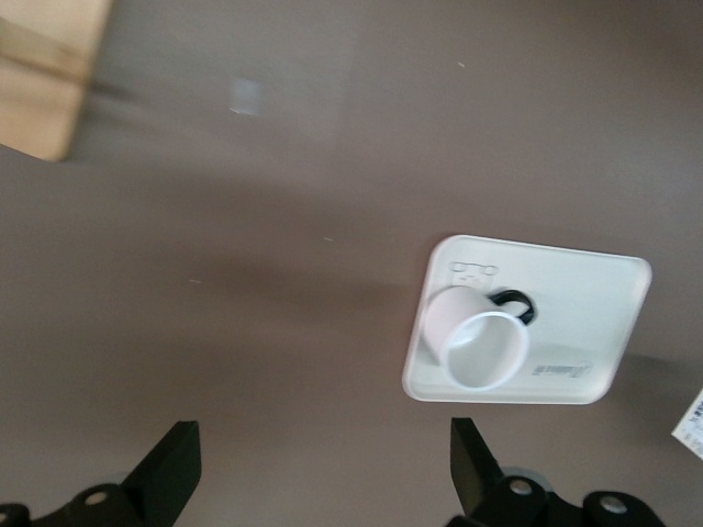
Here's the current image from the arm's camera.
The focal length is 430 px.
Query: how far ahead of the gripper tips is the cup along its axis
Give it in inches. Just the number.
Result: 14.2
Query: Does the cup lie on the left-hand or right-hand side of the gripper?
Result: right
